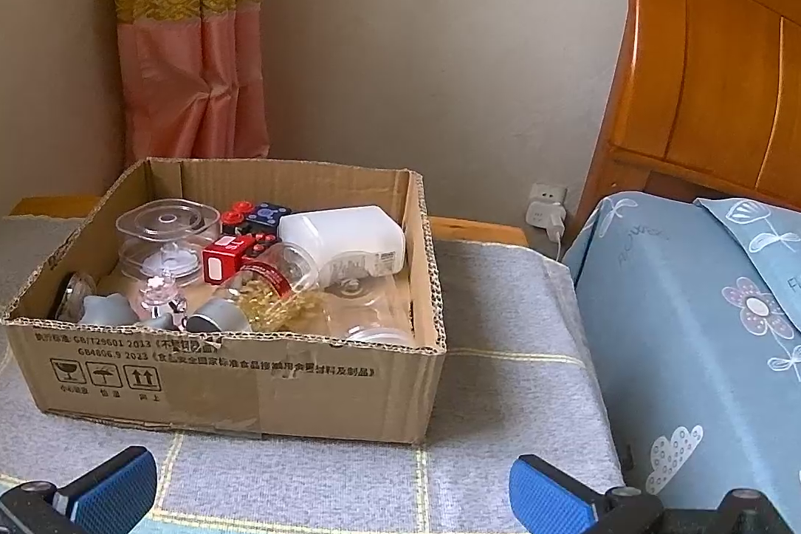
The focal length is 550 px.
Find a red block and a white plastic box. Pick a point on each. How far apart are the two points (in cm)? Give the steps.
Red block: pixel (225, 258), depth: about 39.6 cm
White plastic box: pixel (347, 243), depth: about 40.7 cm
Offset across the image: about 9.0 cm
Depth offset = 40.7 - 39.6 = 1.1 cm
Straight-line distance = sqrt(offset across the image^2 + depth offset^2) = sqrt(9.0^2 + 1.1^2) = 9.1 cm
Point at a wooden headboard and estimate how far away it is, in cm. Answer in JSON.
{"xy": [760, 66], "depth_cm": 76.3}
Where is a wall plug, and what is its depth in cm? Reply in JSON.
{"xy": [546, 206], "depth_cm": 118.2}
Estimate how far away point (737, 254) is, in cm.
79.5
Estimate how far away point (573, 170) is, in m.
1.15
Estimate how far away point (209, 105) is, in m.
0.82
